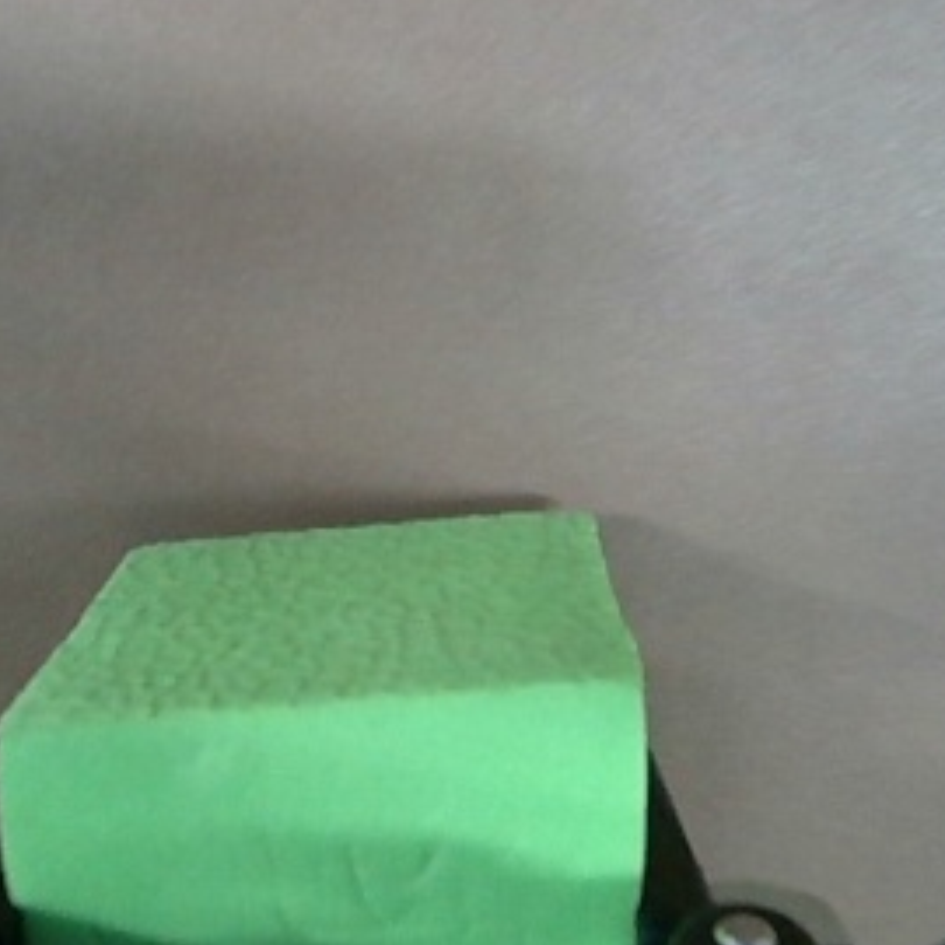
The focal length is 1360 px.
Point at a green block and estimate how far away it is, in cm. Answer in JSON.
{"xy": [323, 775], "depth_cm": 11.7}
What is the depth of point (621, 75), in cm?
17.4
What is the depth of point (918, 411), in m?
0.18
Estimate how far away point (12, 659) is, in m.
0.18
